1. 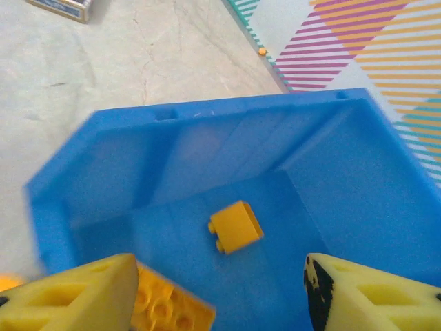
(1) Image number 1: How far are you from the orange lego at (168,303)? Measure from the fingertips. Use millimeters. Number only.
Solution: 96
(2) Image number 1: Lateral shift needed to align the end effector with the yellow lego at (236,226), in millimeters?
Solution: right by 13
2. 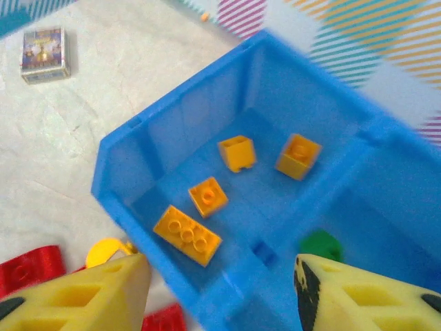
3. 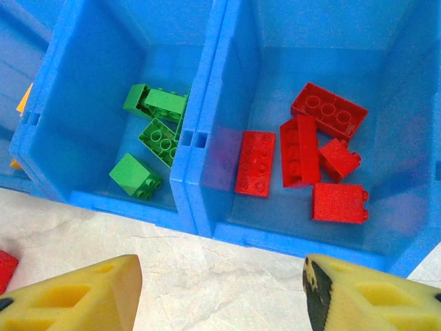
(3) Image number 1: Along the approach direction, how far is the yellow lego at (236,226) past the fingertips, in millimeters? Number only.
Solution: 101
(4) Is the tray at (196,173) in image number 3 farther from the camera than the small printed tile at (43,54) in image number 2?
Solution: no
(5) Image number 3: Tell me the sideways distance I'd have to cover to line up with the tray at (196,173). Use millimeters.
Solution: left by 16
